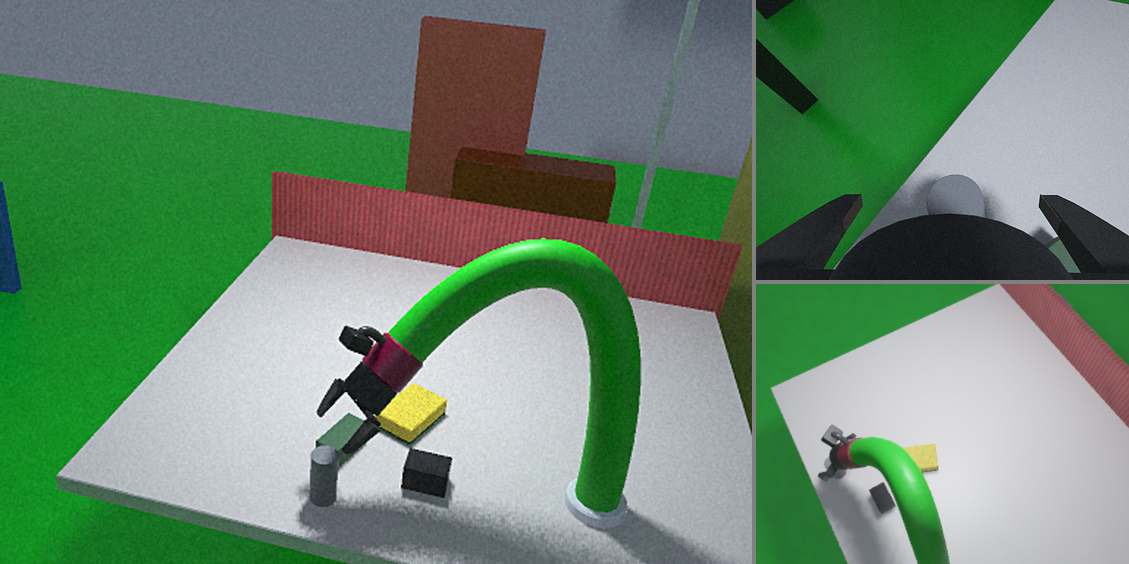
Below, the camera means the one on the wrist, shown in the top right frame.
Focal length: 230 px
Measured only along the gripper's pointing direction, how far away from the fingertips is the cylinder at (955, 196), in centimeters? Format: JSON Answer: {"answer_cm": 3.4}
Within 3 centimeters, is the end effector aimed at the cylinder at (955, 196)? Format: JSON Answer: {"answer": true}
